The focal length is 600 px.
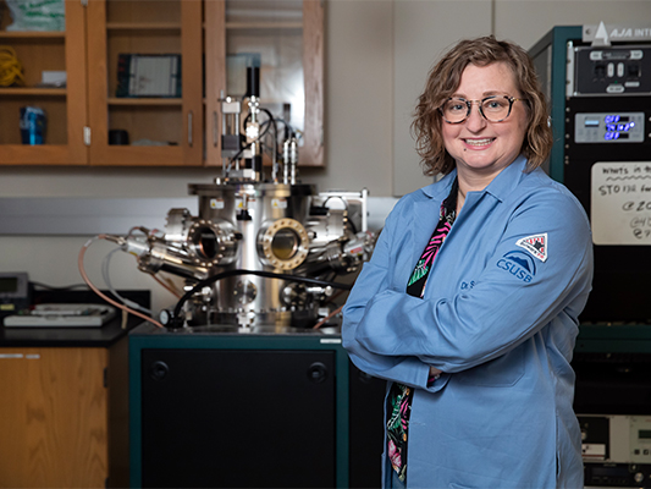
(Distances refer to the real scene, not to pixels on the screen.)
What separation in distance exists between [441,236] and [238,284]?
0.79m

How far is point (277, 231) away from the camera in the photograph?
1.75 metres

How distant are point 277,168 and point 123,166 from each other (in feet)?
2.78

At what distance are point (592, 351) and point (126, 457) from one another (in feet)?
5.37

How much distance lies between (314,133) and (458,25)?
705 millimetres

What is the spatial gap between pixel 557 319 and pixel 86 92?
6.15 ft

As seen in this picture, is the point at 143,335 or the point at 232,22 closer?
the point at 143,335

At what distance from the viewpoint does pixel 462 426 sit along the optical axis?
3.27 ft

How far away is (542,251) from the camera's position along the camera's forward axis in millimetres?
932

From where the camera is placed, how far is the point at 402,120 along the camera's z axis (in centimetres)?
237

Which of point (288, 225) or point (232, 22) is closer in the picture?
point (288, 225)

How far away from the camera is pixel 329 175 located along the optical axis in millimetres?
2440

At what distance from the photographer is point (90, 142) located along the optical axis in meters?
2.23

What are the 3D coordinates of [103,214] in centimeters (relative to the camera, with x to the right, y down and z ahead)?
(-88, -12, 239)

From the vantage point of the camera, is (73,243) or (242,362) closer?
(242,362)

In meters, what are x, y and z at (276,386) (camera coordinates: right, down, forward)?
(-0.13, 0.39, 1.65)

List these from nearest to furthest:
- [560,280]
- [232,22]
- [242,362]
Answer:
[560,280] < [242,362] < [232,22]

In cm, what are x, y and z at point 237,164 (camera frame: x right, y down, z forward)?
(-27, -24, 183)

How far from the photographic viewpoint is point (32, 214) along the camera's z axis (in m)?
2.40

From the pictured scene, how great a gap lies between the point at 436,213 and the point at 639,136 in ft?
2.40

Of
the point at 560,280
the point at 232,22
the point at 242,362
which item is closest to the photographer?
the point at 560,280

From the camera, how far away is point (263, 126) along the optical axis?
2.19 m

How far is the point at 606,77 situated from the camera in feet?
5.05
